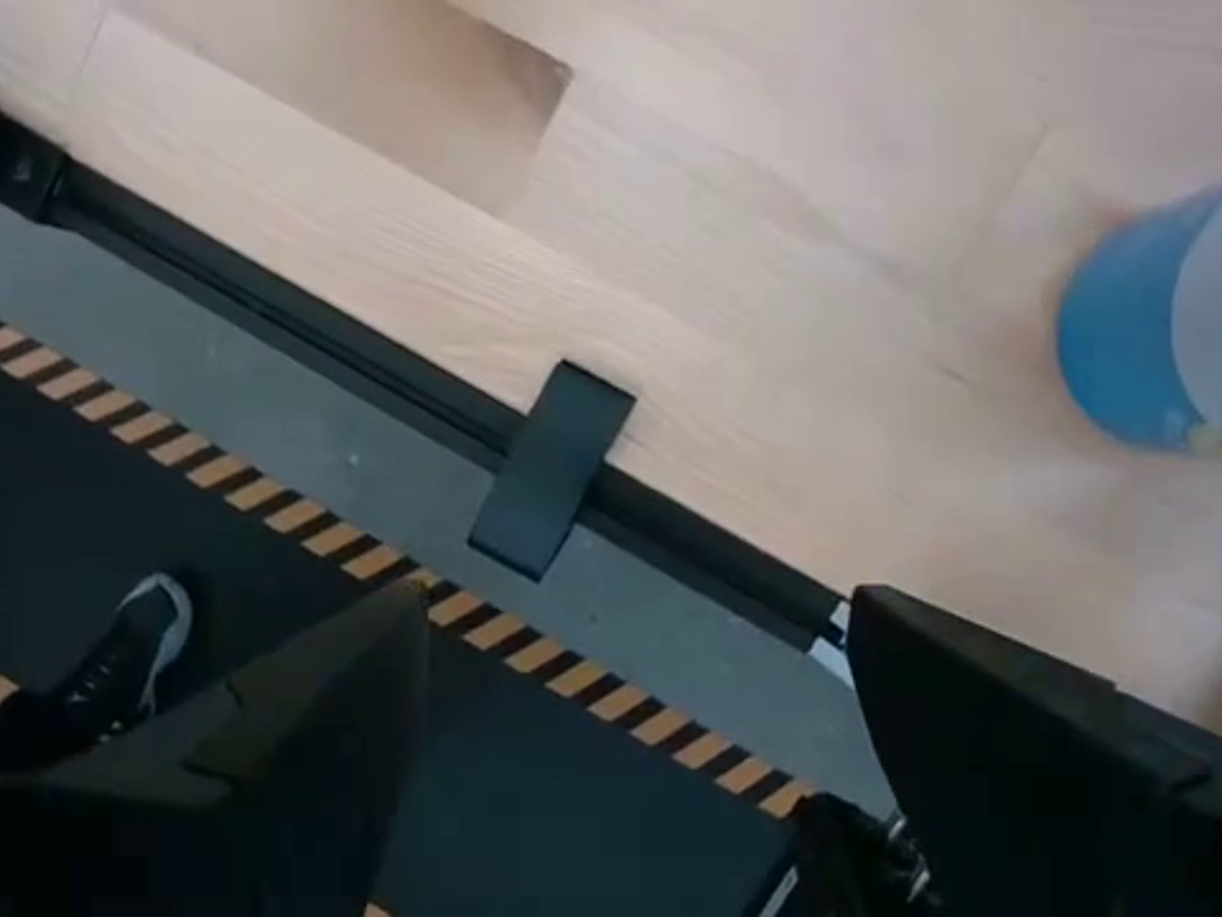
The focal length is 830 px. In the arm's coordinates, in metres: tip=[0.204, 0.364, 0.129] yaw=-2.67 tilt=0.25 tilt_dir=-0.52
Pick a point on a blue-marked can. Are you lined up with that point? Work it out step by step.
Blue-marked can: at (1218, 296)
Where the gripper would land: (665, 461)
Gap right in the image ~ 0.102 m
Gap up in the image ~ 0.044 m
Image right, in the arm's axes = (cos(yaw), sin(yaw)) = (cos(-2.67), sin(-2.67)) = (-0.891, -0.454)
Image up, in the arm's axes = (-sin(yaw), cos(yaw)) = (0.454, -0.891)
Move = gap right * image right + gap up * image up = 0.102 * (-0.891, -0.454) + 0.044 * (0.454, -0.891) = (-0.071, -0.086) m
Target = tip + move = (0.204, 0.364) + (-0.071, -0.086) = (0.133, 0.278) m
Length of the move = sqrt((-0.071)**2 + (-0.086)**2) = 0.112 m
Lined up (within 0.02 m)? 0.112 >= 0.02, so no
